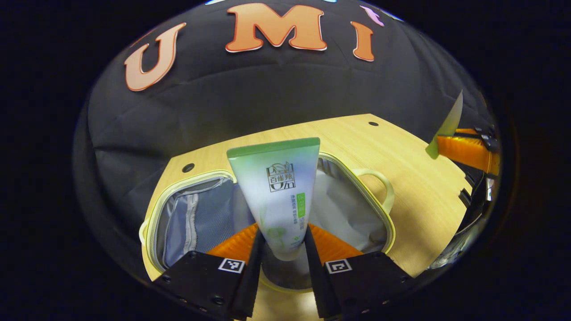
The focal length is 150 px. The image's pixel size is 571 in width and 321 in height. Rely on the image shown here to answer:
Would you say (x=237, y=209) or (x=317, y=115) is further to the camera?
(x=317, y=115)

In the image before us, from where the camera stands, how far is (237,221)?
0.727 ft

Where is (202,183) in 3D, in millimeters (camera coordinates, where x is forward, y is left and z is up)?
(314, 212, -64)

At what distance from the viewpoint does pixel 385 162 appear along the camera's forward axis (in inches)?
15.37

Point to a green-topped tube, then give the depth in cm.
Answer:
(279,191), 8.0 cm

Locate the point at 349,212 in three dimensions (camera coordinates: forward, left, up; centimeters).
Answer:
(23.0, -12.0, -10.7)

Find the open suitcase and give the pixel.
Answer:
(357, 209)

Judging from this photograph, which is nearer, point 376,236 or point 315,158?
point 315,158

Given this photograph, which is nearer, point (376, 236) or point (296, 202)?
point (296, 202)

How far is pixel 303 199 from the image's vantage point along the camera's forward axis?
88mm

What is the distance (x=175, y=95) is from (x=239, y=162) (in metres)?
0.548

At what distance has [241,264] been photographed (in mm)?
61

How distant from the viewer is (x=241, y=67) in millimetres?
369

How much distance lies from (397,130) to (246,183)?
78.6 centimetres

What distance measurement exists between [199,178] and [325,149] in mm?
409

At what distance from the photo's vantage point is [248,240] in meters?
0.099

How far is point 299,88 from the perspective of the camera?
0.500m

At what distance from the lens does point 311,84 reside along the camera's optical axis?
0.496 meters

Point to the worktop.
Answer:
(419, 178)

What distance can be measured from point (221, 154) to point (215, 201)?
0.954ft
